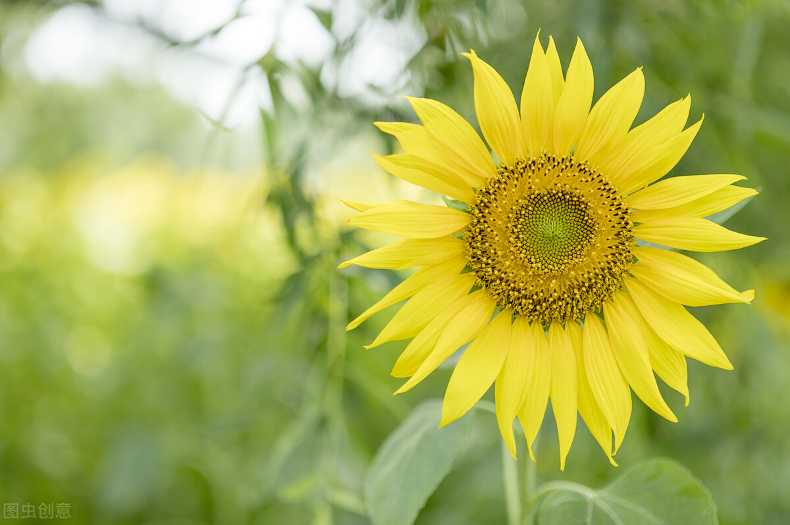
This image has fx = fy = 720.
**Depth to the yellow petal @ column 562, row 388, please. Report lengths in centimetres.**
The yellow petal @ column 562, row 388 sits about 26.6 centimetres away.

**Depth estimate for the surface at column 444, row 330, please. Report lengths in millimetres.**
Looks like 262 millimetres.

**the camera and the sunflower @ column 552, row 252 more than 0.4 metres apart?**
No

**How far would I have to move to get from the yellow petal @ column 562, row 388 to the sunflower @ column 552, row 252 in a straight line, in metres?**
Looks like 0.056 metres.

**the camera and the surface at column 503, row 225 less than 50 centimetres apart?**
Yes

